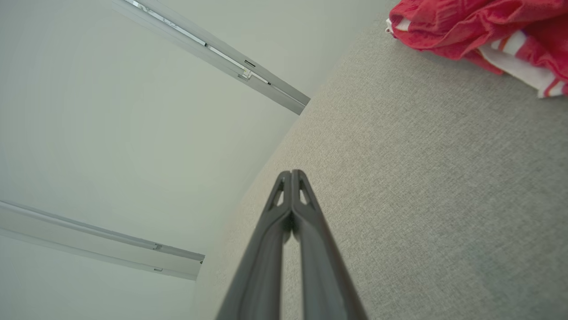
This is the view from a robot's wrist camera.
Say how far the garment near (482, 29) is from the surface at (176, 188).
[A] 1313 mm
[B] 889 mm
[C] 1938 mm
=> B
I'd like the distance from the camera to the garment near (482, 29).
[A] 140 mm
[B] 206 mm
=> A
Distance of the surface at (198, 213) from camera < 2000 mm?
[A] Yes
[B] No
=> A
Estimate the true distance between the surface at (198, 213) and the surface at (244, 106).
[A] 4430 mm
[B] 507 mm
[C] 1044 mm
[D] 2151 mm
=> B
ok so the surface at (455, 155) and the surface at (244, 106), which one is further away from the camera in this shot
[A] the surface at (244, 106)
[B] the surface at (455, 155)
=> A
